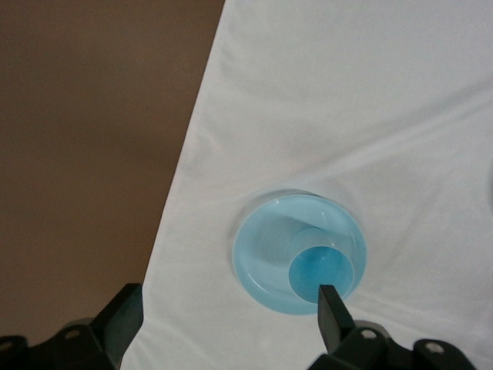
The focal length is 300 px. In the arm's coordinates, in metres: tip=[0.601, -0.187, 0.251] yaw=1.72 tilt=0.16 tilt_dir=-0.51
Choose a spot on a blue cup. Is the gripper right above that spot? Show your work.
Blue cup: at (300, 243)
Where the gripper would land: (260, 193)
Error right in the image ≈ 0.057 m
Error up in the image ≈ -0.070 m
Image right, in the arm's axes = (cos(yaw), sin(yaw)) = (cos(1.72), sin(1.72)) = (-0.149, 0.989)
Image up, in the arm's axes = (-sin(yaw), cos(yaw)) = (-0.989, -0.149)
Move = error right × image right + error up × image up = 0.057 × (-0.149, 0.989) + (-0.070) × (-0.989, -0.149) = (0.061, 0.067) m
Goal = tip + move = (0.601, -0.187) + (0.061, 0.067) = (0.662, -0.120) m
Length of the move = √(0.061² + 0.067²) = 0.091 m
Lined up (within 0.02 m)? 0.091 ≥ 0.02, so no
